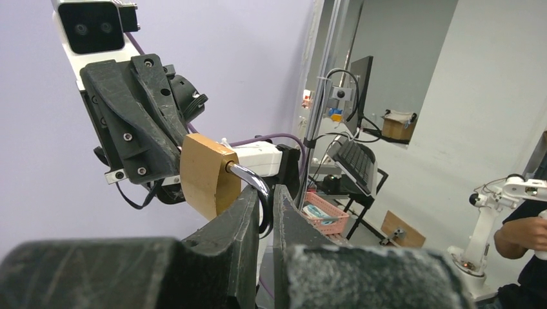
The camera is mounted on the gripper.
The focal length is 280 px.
Prompt: Roughly how far is the spot at (165, 87) from the spot at (42, 176) in the actual scene?
Response: 0.65 m

Prompt: What distance is the spot at (293, 156) from the camera at?
Response: 0.51 m

Prompt: Which one's further back, the spot at (42, 176) or the spot at (422, 74)?
Response: the spot at (422, 74)

Prompt: am i right that the spot at (165, 87) is further from camera than the spot at (505, 55)
(yes/no)
Response: no

Prompt: Guess how far the spot at (431, 20) is from the lens.
Response: 2.47 m

Prompt: i need the depth for the spot at (452, 58)
Response: 2.26 m

Prompt: Distance between the spot at (505, 55) and the spot at (293, 156) please
Response: 2.20 m

Prompt: Determine the distance from the spot at (452, 58) to the spot at (431, 20).
Response: 0.47 m

